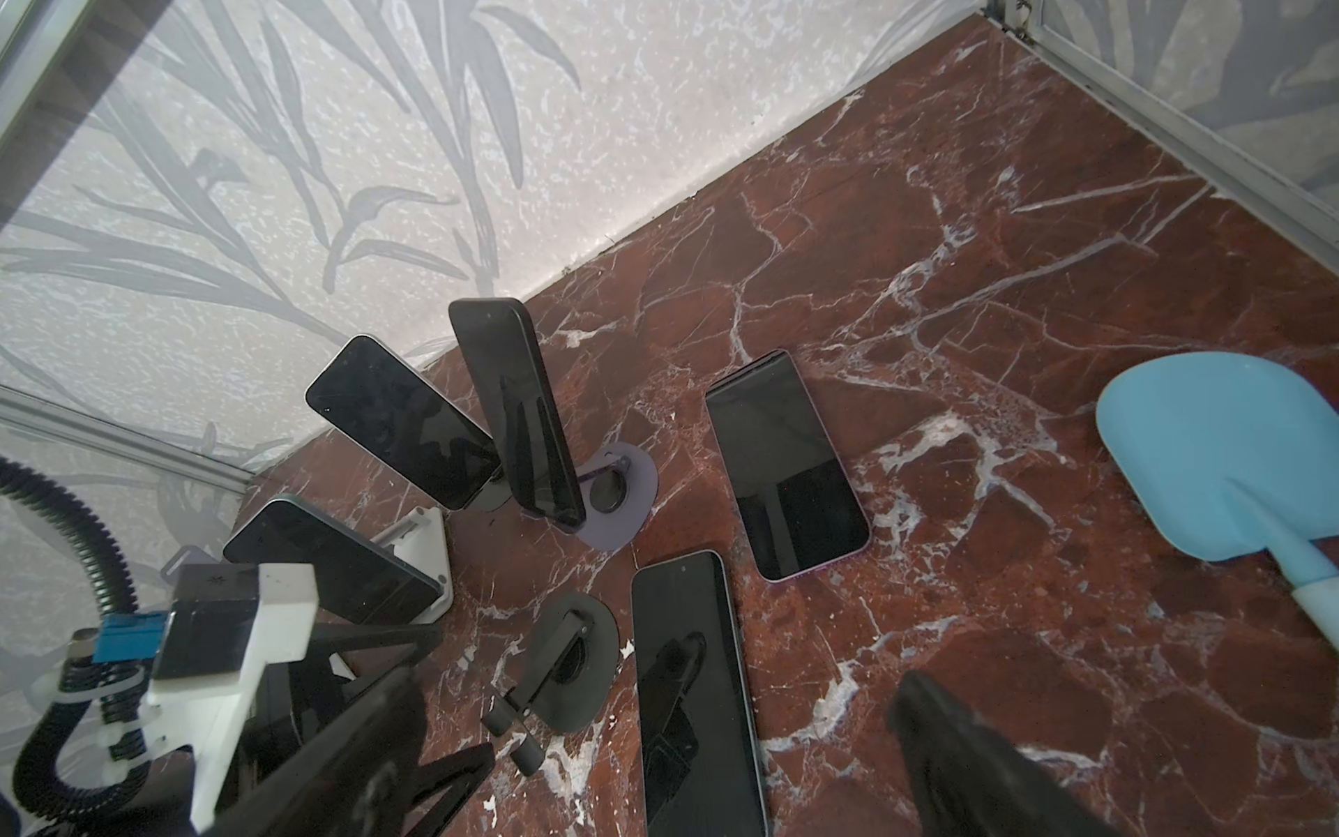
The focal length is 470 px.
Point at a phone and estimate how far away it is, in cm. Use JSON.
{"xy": [806, 527], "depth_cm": 28.7}
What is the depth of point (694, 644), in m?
0.291
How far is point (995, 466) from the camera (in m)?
0.258
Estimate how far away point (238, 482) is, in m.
0.814
